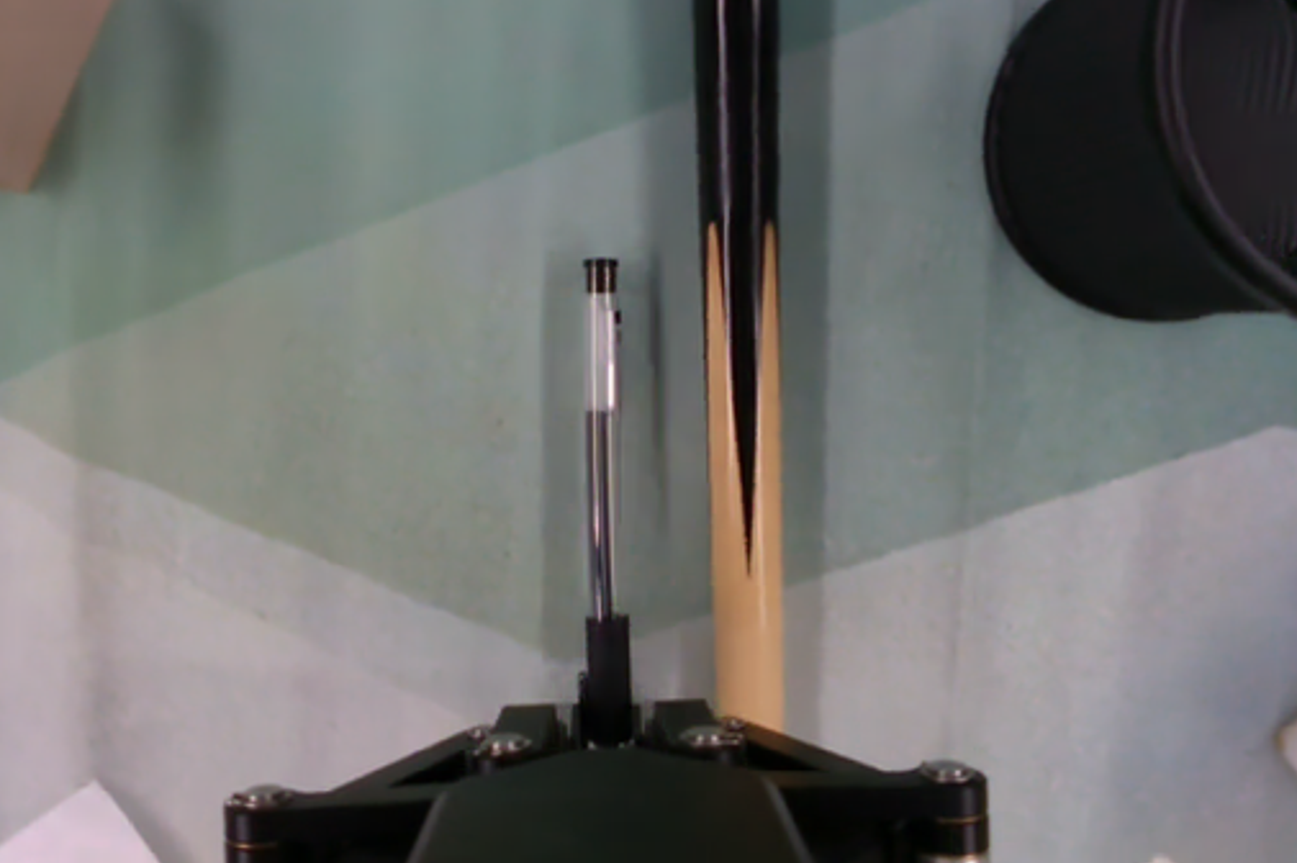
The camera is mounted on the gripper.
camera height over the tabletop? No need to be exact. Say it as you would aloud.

Twenty-eight centimetres.

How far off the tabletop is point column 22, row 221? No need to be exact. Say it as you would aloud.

Zero centimetres.

